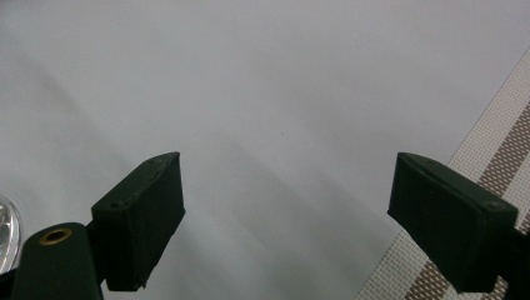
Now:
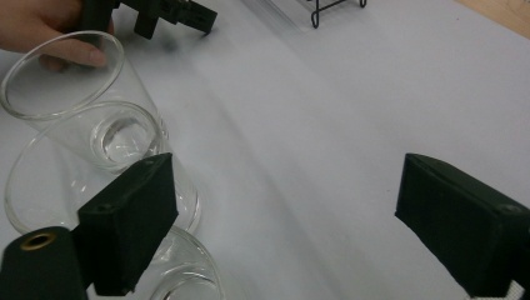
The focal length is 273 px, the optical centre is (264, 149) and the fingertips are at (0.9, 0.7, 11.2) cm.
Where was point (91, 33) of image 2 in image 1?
out of view
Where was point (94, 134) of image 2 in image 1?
out of view
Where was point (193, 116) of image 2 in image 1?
[5, 102]
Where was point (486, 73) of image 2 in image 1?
out of view
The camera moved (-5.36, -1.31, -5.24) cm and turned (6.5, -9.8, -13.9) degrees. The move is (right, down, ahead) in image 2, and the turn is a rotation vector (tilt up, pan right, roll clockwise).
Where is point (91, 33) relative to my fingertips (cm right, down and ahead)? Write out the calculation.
In image 1: out of view, so can't triangulate
Depth ≈ 24.6 cm
Right of the camera ≈ -15.7 cm
Down from the camera ≈ -10.6 cm
Offset = (right, down, depth) − fingertips = (-15.7, -10.6, 24.6) − (0.9, 0.7, 11.2) = (-16.6, -11.3, 13.4) cm
Would closing now pinch that exact spot? no
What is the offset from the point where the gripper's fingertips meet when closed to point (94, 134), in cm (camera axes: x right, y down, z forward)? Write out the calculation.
In image 1: out of view, so can't triangulate
Depth ≈ 21.4 cm
Right of the camera ≈ -13.5 cm
Down from the camera ≈ -1.2 cm
Offset = (right, down, depth) − fingertips = (-13.5, -1.2, 21.4) − (0.9, 0.7, 11.2) = (-14.4, -1.9, 10.2) cm
Would closing now pinch that exact spot? no
